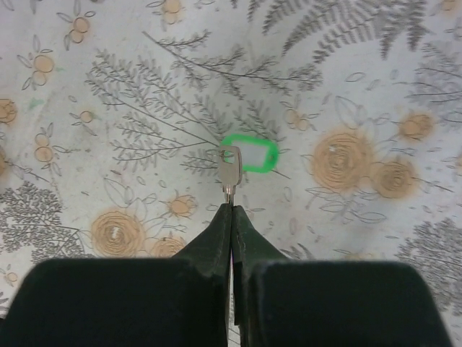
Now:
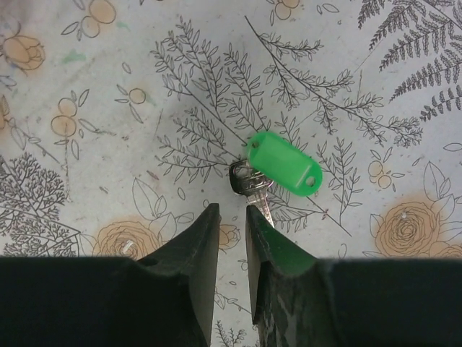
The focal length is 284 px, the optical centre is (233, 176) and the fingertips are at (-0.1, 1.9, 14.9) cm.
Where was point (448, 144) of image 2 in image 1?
[349, 76]
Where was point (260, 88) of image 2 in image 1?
[172, 81]
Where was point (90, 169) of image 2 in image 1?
[71, 180]
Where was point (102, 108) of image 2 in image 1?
[66, 133]
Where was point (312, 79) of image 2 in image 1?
[211, 61]
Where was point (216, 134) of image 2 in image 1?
[152, 127]
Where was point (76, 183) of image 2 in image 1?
[64, 193]
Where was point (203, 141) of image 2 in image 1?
[143, 135]
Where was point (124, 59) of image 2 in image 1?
[69, 93]
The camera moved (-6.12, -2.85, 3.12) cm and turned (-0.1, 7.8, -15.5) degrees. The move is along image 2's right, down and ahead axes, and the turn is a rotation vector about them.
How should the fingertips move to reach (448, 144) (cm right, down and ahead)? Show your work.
In image 1: (349, 76)
Lens distortion: small
Corrected for the turn = (349, 76) rotated by (0.1, -7.8, 15.5) degrees = (328, 108)
Disparity in x = 328 - 448 = -120 px
Pixels from centre = 328 - 233 = 95 px
Depth = (focal length * move right - pixels from centre * move ahead) / disparity = (284 * (-6.12) - 95 * 3.12) / (-120) = (-1738.08 - 296.4) / (-120) = -2034.48 / (-120) = 17.0 cm
Right of the camera ≈ 13.1 cm
Down from the camera ≈ -2.0 cm
From the fingertips = (right, down, depth) - fingertips = (13.1, -2.0, 17.0) - (-0.1, 1.9, 14.9) = (13.2, -3.9, 2.1) cm
Between the fingers? no
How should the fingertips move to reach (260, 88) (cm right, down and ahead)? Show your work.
In image 1: (172, 81)
Lens distortion: small
Corrected for the turn = (172, 81) rotated by (0.1, -7.8, 15.5) degrees = (160, 59)
Disparity in x = 160 - 260 = -100 px
Pixels from centre = 160 - 233 = -73 px
Depth = (focal length * move right - pixels from centre * move ahead) / disparity = (284 * (-6.12) - (-73) * 3.12) / (-100) = (-1738.08 - (-227.76)) / (-100) = -1510.32 / (-100) = 15.1 cm
Right of the camera = (x - centre x) * depth / focal length = (260 - 233) * 15.1 / 284 = 1.4 cm
Down from the camera = (y - centre y) * depth / focal length = (88 - 176) * 15.1 / 284 = -4.7 cm
From the fingertips = (right, down, depth) - fingertips = (1.4, -4.7, 15.1) - (-0.1, 1.9, 14.9) = (1.5, -6.6, 0.2) cm
Between the fingers? no
